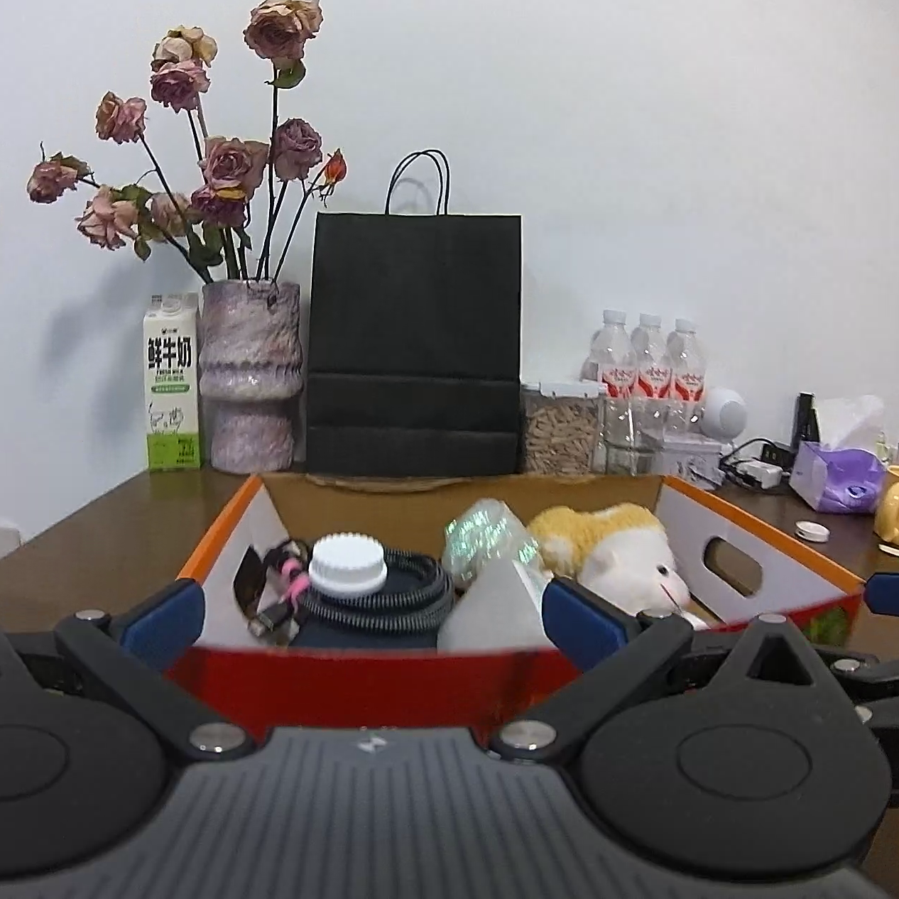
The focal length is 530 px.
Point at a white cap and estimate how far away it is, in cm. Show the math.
Position in the image: (349, 567)
Edge pixels: (309, 565), (385, 565)
Span in pixels = 385 - 309 = 76 px
True span ~ 4.0 cm
Distance = focal length * true span / span in pixels = 530 * 4.0 / 76 = 27.9 cm
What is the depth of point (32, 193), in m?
0.512
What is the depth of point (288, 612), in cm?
27.0
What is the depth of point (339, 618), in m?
0.255
